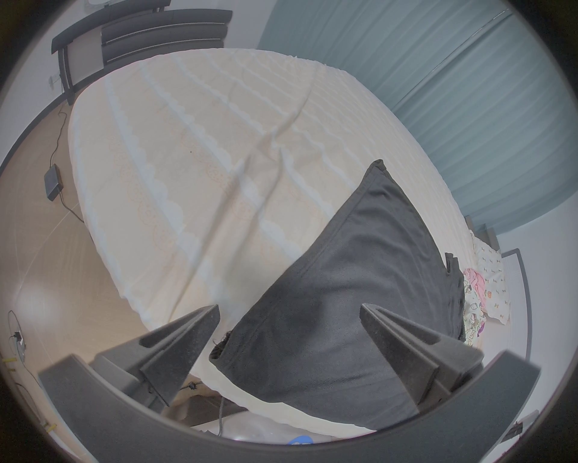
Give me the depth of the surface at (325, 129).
0.266 m
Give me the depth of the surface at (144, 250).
0.100 m
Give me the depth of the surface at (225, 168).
0.153 m
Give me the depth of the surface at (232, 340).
0.101 m
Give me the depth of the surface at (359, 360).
0.135 m
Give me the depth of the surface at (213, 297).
0.110 m
